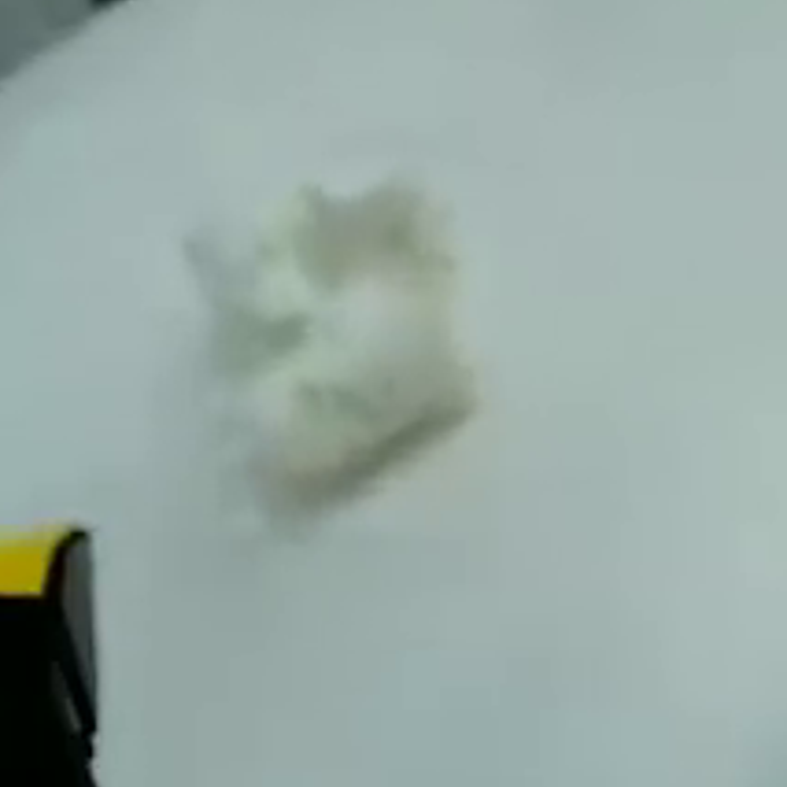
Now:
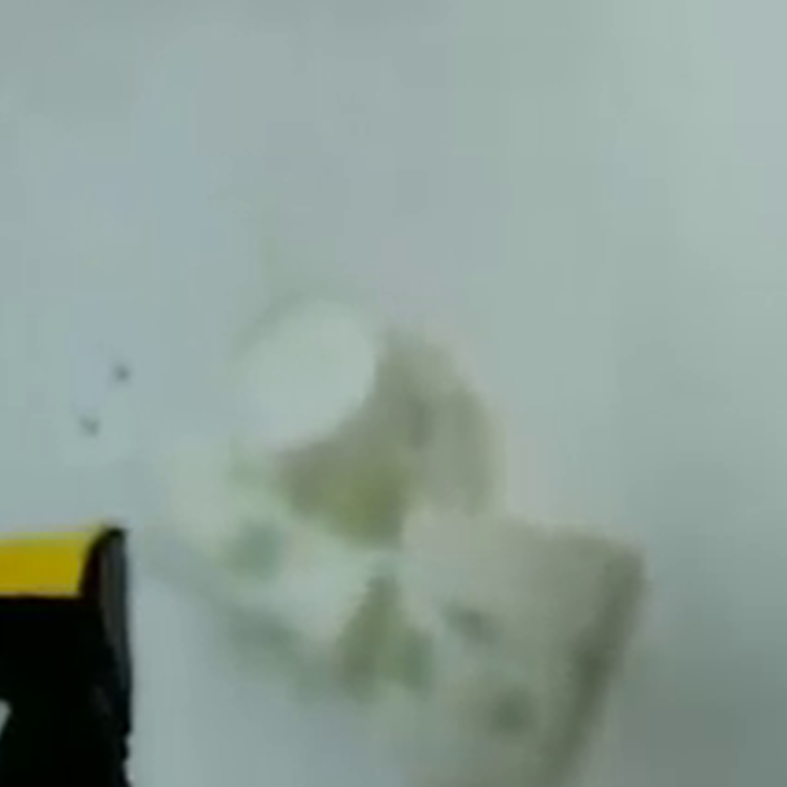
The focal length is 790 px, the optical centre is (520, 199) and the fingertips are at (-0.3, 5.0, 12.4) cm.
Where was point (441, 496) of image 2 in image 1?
[381, 280]
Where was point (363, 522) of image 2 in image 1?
[329, 277]
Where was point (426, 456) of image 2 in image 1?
[390, 261]
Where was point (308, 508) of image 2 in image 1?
[305, 256]
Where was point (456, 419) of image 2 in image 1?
[423, 256]
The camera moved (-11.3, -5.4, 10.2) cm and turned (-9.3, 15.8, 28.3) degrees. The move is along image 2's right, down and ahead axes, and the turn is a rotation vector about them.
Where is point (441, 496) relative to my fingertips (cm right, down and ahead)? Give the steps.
Match in image 1: (381, 280)
Lens distortion: significant, but it mostly cancels in the depth
Without the rotation = (381, 280) rotated by (9.3, -15.8, -28.3) degrees = (180, 273)
Shift in x = 180 - 441 = -261 px
Pixels from centre = 180 - 520 = -340 px
Depth = (focal length * move right - pixels from centre * move ahead) / shift = (790 * (-11.3) - (-340) * 10.2) / (-261) = (-8927 - (-3468)) / (-261) = -5459 / (-261) = 20.9 cm
Right of the camera: about -2.2 cm
Down from the camera: about 8.3 cm
Offset = (right, down, depth) - fingertips = (-2.2, 8.3, 20.9) - (-0.3, 5.0, 12.4) = (-1.9, 3.3, 8.5) cm
Would closing now pinch that exact spot? no
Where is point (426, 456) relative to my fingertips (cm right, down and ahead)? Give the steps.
Match in image 1: (390, 261)
Lens distortion: small
Without the rotation = (390, 261) rotated by (9.3, -15.8, -28.3) degrees = (178, 251)
Shift in x = 178 - 426 = -248 px
Pixels from centre = 178 - 520 = -342 px
Depth = (focal length * move right - pixels from centre * move ahead) / shift = (790 * (-11.3) - (-342) * 10.2) / (-248) = (-8927 - (-3488.4)) / (-248) = -5438.6 / (-248) = 21.9 cm
Right of the camera: about -2.7 cm
Down from the camera: about 7.4 cm
Offset = (right, down, depth) - fingertips = (-2.7, 7.4, 21.9) - (-0.3, 5.0, 12.4) = (-2.4, 2.4, 9.5) cm
Would closing now pinch that exact spot? no
